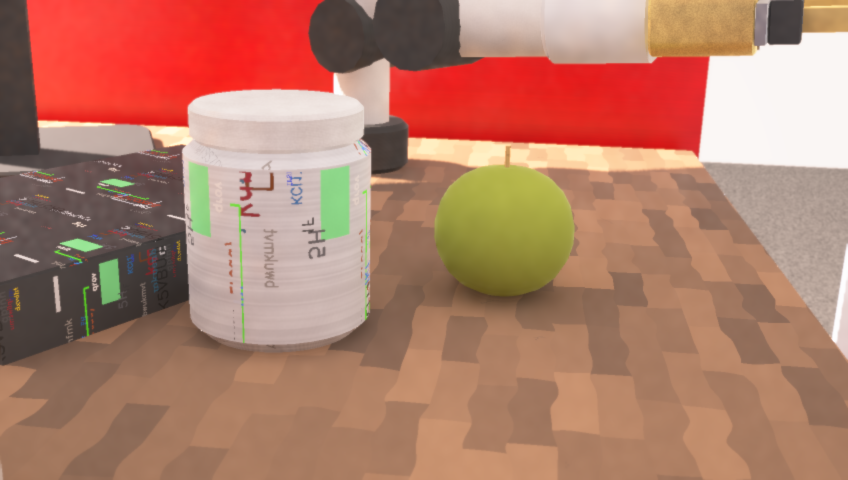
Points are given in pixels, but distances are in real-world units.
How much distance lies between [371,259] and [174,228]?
0.372ft

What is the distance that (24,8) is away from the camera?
668 mm

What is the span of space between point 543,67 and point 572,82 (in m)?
0.029

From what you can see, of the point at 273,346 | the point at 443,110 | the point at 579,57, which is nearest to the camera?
the point at 273,346

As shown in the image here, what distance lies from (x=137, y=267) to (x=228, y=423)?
0.115 m

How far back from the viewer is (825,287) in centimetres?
302.6

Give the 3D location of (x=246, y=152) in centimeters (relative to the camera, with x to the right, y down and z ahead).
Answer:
(-6.8, -3.4, 37.2)

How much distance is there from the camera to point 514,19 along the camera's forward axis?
544 millimetres

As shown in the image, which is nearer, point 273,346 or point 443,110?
point 273,346

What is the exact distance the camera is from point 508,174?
1.467 feet

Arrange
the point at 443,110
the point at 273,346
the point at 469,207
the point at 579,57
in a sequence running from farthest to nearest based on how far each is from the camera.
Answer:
the point at 443,110 > the point at 579,57 > the point at 469,207 > the point at 273,346

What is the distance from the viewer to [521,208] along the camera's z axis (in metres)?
0.435

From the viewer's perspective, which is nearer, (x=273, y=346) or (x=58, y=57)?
(x=273, y=346)

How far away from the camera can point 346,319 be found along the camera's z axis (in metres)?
0.402

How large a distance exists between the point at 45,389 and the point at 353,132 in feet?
0.500

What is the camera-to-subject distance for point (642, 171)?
739mm

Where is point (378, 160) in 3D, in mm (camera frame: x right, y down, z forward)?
(-33, -58, 702)

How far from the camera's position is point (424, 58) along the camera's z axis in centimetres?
55.9

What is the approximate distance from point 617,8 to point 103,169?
0.993 feet

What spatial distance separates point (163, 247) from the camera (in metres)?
0.433

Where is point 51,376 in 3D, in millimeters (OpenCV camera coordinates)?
(-143, 52, 370)

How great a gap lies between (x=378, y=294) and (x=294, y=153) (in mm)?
113

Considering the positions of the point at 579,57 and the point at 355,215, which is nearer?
the point at 355,215
